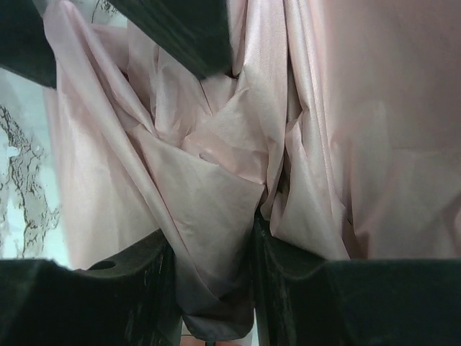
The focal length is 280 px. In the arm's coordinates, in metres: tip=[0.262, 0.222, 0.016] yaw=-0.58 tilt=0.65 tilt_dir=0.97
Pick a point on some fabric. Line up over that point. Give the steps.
Fabric: pixel (333, 135)
Going straight down, the gripper lands at: (220, 211)
Error right in the picture ≈ 0.049 m
Error up in the picture ≈ 0.042 m
Picture right, in the arm's axes = (cos(yaw), sin(yaw)) = (cos(-0.58), sin(-0.58)) = (0.836, -0.548)
Picture up, in the arm's axes = (-sin(yaw), cos(yaw)) = (0.548, 0.836)
Move = error right × picture right + error up × picture up = 0.049 × (0.836, -0.548) + 0.042 × (0.548, 0.836) = (0.064, 0.008) m
Target = tip + move = (0.262, 0.222) + (0.064, 0.008) = (0.326, 0.230) m
Distance to move = √(0.064² + 0.008²) = 0.064 m
Lined up before the move (within 0.02 m)? 0.064 ≥ 0.02, so no
